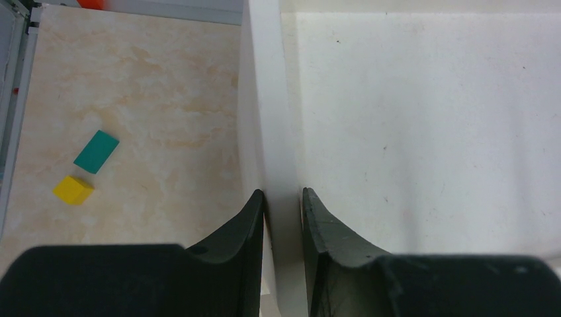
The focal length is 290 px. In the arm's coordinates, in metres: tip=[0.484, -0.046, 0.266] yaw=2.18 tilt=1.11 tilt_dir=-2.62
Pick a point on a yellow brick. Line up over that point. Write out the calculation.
Yellow brick: at (73, 189)
Where the gripper would land: (285, 195)
Error right in the picture ≈ -0.211 m
Error up in the picture ≈ 0.024 m
Picture right, in the arm's axes = (cos(yaw), sin(yaw)) = (cos(2.18), sin(2.18)) = (-0.572, 0.820)
Picture up, in the arm's axes = (-sin(yaw), cos(yaw)) = (-0.820, -0.572)
Move = error right · picture right + error up · picture up = -0.211 · (-0.572, 0.820) + 0.024 · (-0.820, -0.572) = (0.101, -0.187) m
Target = tip + move = (0.484, -0.046) + (0.101, -0.187) = (0.585, -0.233) m
Distance to move = √(0.101² + (-0.187)²) = 0.213 m
Lined up before moving (within 0.02 m)? 0.213 ≥ 0.02, so no
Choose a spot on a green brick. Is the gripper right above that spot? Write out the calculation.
Green brick: at (96, 152)
Where the gripper would land: (285, 195)
Error right in the picture ≈ -0.198 m
Error up in the picture ≈ 0.072 m
Picture right, in the arm's axes = (cos(yaw), sin(yaw)) = (cos(2.18), sin(2.18)) = (-0.572, 0.820)
Picture up, in the arm's axes = (-sin(yaw), cos(yaw)) = (-0.820, -0.572)
Move = error right · picture right + error up · picture up = -0.198 · (-0.572, 0.820) + 0.072 · (-0.820, -0.572) = (0.054, -0.204) m
Target = tip + move = (0.484, -0.046) + (0.054, -0.204) = (0.538, -0.250) m
Distance to move = √(0.054² + (-0.204)²) = 0.211 m
Lined up (within 0.02 m)? 0.211 ≥ 0.02, so no
